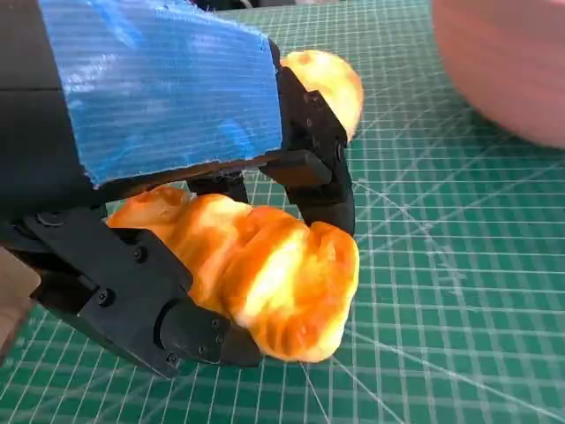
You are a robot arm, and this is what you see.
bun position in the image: column 331, row 83
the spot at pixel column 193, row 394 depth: 0.14 m
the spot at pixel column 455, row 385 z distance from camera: 0.14 m
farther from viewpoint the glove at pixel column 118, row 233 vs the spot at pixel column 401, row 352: No glove in view
